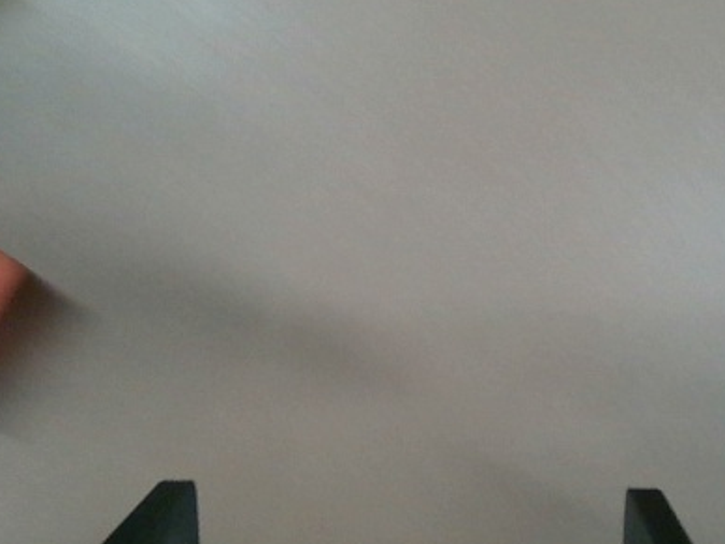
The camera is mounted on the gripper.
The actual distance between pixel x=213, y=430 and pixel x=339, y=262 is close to 8.3 centimetres.
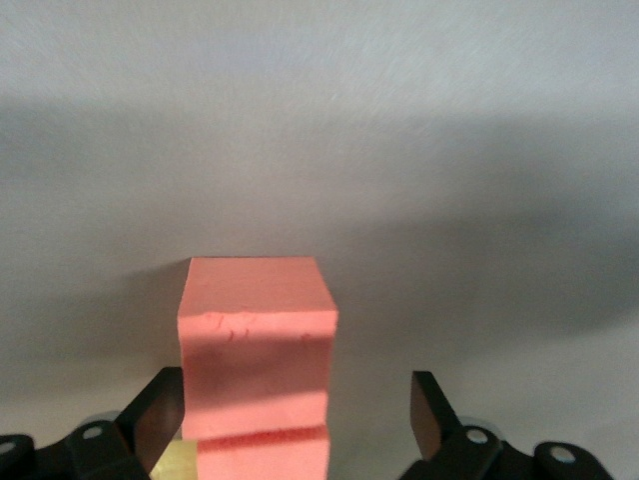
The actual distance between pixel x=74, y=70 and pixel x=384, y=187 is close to 14.4 centimetres.
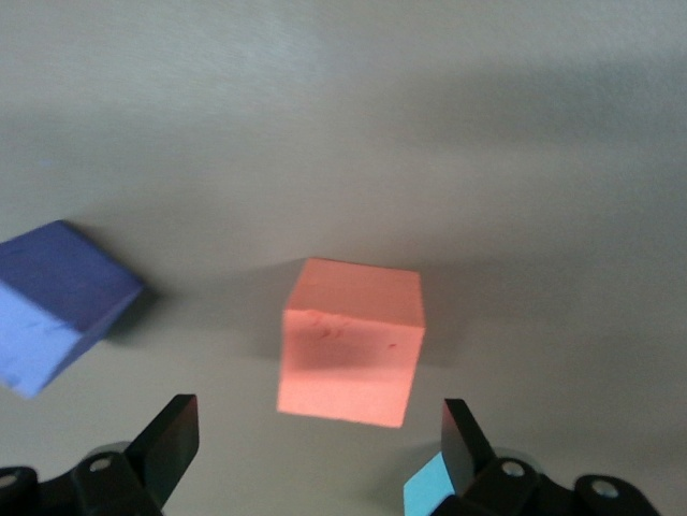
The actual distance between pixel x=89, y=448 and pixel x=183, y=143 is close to 25.9 centimetres.
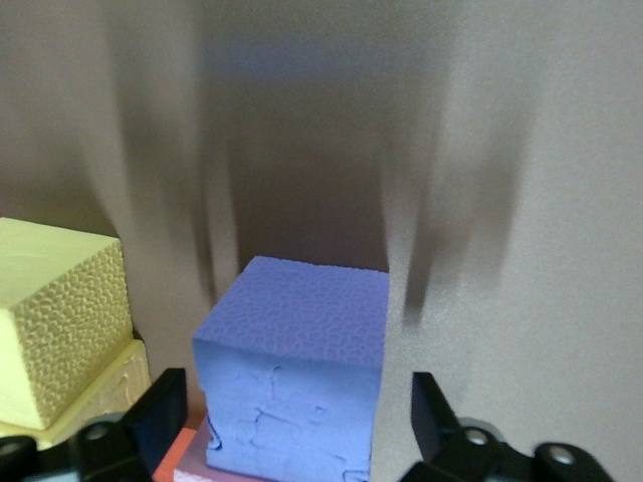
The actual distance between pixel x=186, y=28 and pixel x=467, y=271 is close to 13.9 centimetres.
